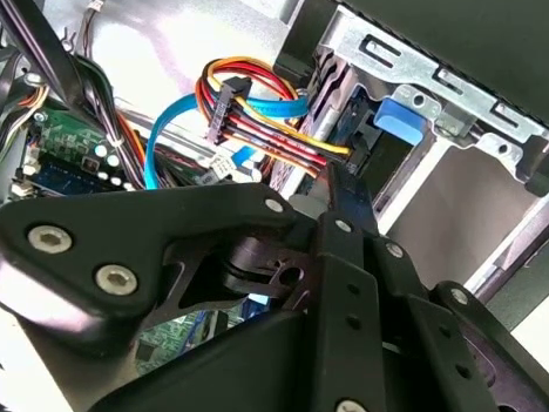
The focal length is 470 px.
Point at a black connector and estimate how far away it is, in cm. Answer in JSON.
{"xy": [235, 87], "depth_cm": 15.8}
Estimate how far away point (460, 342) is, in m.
0.09
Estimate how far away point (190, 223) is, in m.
0.09
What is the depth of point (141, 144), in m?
0.26
